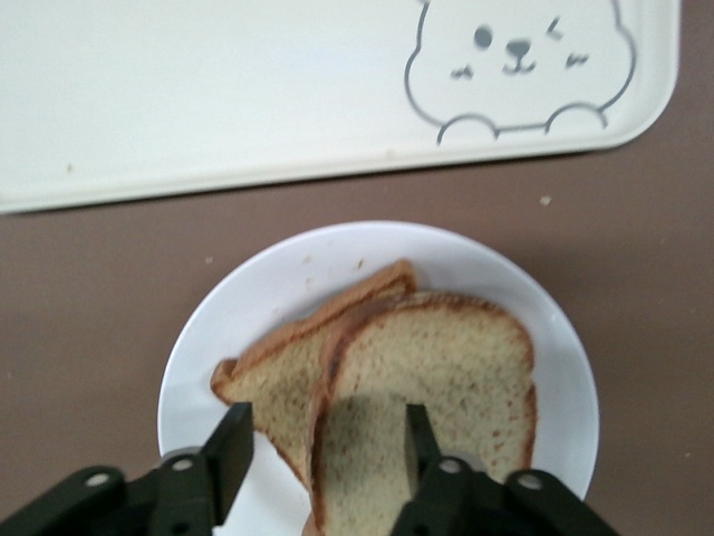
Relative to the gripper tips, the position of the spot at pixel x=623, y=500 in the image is lower.
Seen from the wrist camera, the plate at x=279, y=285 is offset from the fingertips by 2.8 cm left.
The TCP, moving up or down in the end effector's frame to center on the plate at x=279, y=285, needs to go 4.6 cm up.
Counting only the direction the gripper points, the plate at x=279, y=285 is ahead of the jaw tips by 5.6 cm.
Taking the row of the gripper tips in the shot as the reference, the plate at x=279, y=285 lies above it.
